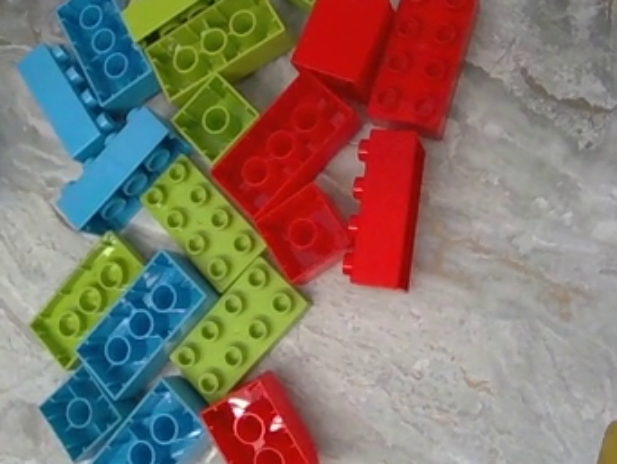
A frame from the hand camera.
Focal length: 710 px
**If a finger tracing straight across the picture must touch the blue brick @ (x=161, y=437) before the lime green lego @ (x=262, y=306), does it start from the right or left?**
Left.

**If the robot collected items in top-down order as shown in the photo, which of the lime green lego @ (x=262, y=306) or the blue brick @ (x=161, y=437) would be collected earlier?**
The lime green lego.

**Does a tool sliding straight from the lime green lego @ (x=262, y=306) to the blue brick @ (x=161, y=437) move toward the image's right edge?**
No.

